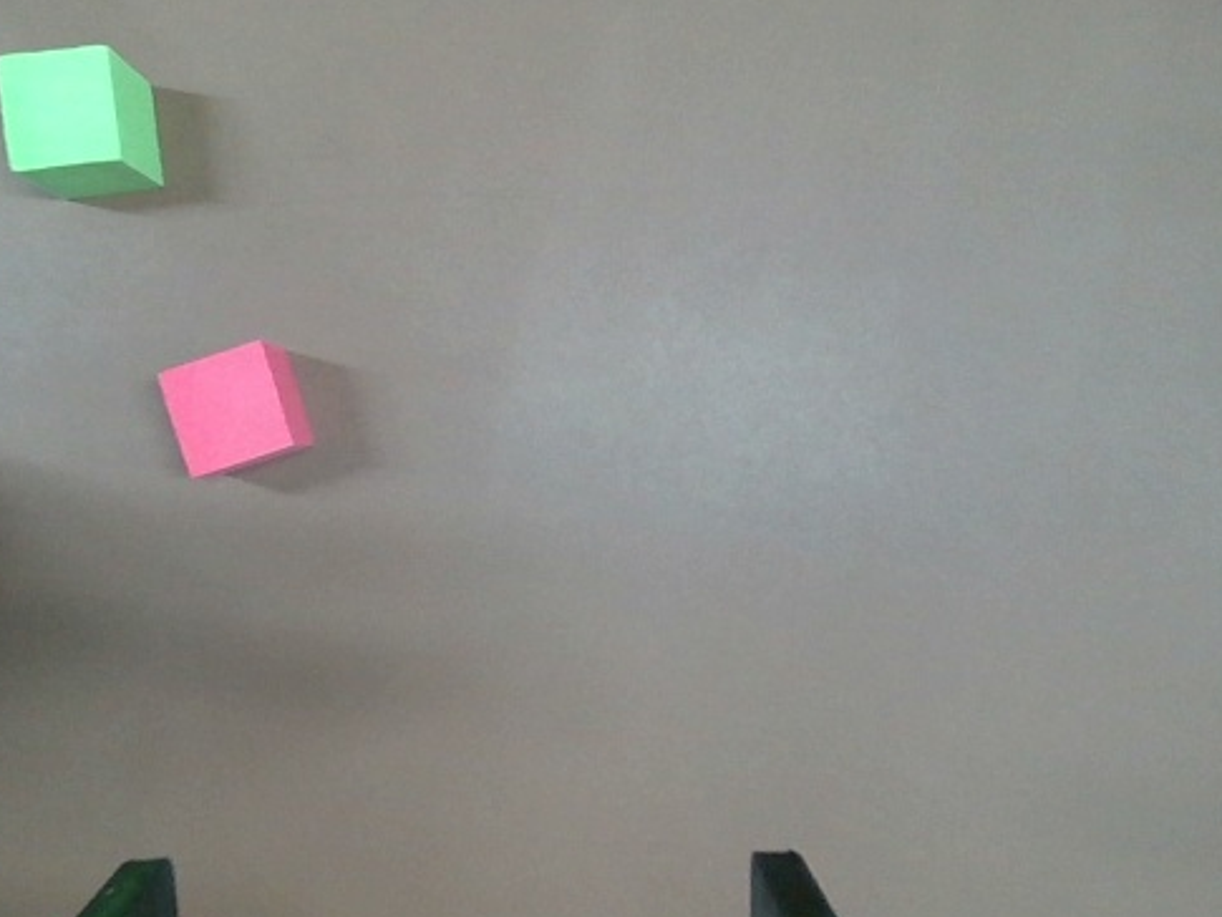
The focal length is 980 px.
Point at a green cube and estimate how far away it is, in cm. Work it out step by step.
Location: (76, 107)
Edges: (5, 131), (155, 112)
Apparent size = √((155 − 5)² + (131 − 112)²) = 151 px
True size ≈ 8.2 cm
Distance from the camera = focal length × true size ÷ apparent size = 980 × 8.2 ÷ 151 = 53.2 cm
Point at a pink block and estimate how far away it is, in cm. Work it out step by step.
Location: (233, 401)
Edges: (218, 352), (253, 463)
Apparent size = √((253 − 218)² + (463 − 352)²) = 116 px
True size ≈ 6.3 cm
Distance from the camera = focal length × true size ÷ apparent size = 980 × 6.3 ÷ 116 = 53.2 cm
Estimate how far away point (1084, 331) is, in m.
0.586
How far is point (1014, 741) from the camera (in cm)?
60.3
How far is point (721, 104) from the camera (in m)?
0.576
